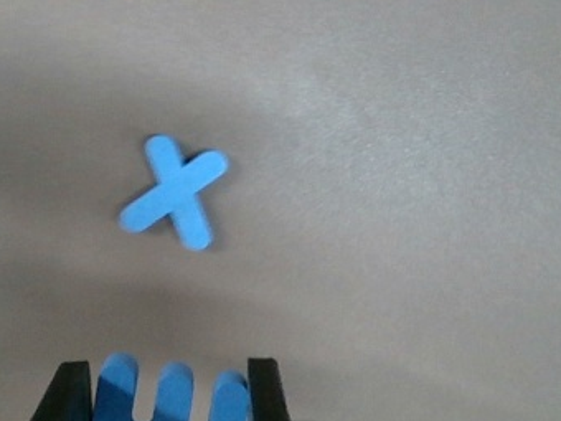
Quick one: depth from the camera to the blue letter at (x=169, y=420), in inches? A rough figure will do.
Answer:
6 in
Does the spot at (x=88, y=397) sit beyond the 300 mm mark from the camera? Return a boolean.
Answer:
false
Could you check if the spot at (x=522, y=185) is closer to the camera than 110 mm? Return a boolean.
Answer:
false
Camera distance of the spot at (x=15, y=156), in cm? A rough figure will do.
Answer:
20 cm
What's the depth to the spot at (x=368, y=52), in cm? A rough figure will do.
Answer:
20 cm
